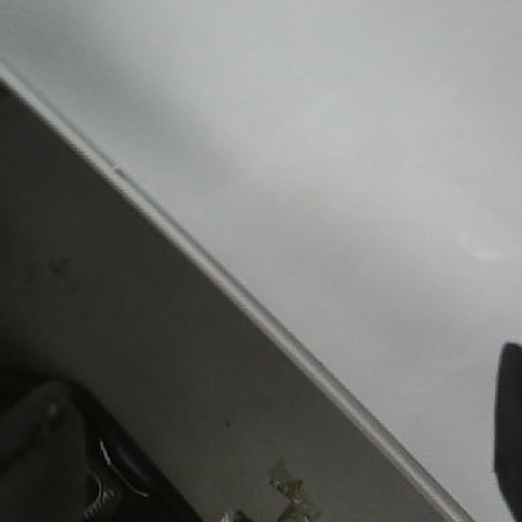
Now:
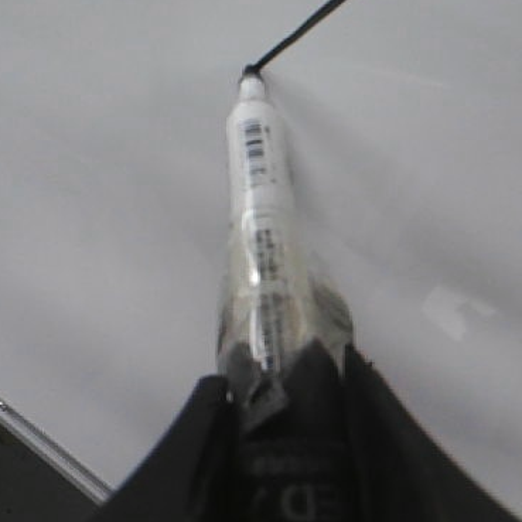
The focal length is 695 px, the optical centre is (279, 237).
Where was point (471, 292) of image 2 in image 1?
[462, 73]
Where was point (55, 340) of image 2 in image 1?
[173, 112]
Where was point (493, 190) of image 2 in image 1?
[485, 3]
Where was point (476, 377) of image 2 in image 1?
[456, 133]
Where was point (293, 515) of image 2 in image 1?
on the gripper
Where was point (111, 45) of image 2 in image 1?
out of view
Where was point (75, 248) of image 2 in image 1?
[205, 39]
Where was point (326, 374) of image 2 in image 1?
on the gripper
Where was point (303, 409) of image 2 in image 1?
on the gripper
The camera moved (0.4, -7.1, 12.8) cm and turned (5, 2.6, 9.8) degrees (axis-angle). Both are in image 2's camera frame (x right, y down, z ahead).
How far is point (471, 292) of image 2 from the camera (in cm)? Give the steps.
Same point in image 1: (462, 73)
Lens distortion: small
Corrected for the turn = (462, 73) rotated by (-5, -2.6, -9.8) degrees = (401, 112)
Parallax in y = 112 - 292 = -180 px
Pixels from centre = 112 - 237 = -125 px
Depth = (focal length * move down - pixels from centre * move ahead) / parallax = (695 * (-7.1) - (-125) * 12.8) / (-180) = (-4934.5 - (-1600)) / (-180) = -3334.5 / (-180) = 18.5 cm
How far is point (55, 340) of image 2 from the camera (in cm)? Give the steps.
Same point in image 1: (173, 112)
Lens distortion: small
Corrected for the turn = (173, 112) rotated by (-5, -2.6, -9.8) degrees = (127, 195)
Parallax in y = 195 - 340 = -145 px
Pixels from centre = 195 - 237 = -42 px
Depth = (focal length * move down - pixels from centre * move ahead) / parallax = (695 * (-7.1) - (-42) * 12.8) / (-145) = (-4934.5 - (-537.6)) / (-145) = -4396.9 / (-145) = 30.3 cm
